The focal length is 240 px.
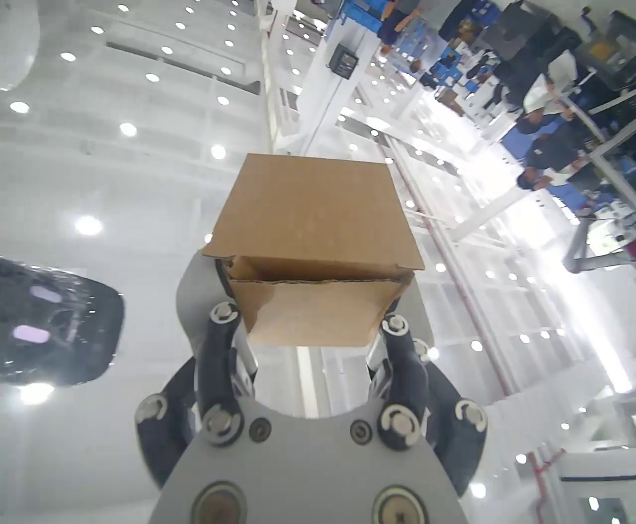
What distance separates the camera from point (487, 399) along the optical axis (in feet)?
22.74

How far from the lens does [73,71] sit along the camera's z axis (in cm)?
718.8

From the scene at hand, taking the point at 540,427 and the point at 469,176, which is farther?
the point at 469,176

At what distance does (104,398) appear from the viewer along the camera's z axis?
456.6cm

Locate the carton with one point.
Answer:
(312,224)

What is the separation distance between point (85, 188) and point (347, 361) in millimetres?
8340

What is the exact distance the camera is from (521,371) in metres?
7.39

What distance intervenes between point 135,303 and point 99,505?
4.01 meters

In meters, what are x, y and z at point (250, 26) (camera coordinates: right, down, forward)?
(-3.101, -12.368, 11.440)

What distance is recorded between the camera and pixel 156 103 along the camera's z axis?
813.2 cm

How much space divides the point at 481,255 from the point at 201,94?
42.603 ft

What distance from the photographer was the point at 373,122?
908.6cm

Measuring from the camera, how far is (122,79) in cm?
794.8

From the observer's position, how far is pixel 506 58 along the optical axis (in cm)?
300.5

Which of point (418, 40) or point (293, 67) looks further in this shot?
point (293, 67)

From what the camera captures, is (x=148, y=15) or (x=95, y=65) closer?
(x=95, y=65)

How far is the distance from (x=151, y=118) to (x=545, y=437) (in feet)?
53.47

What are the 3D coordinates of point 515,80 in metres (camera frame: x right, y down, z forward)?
(2.417, -2.182, 2.532)
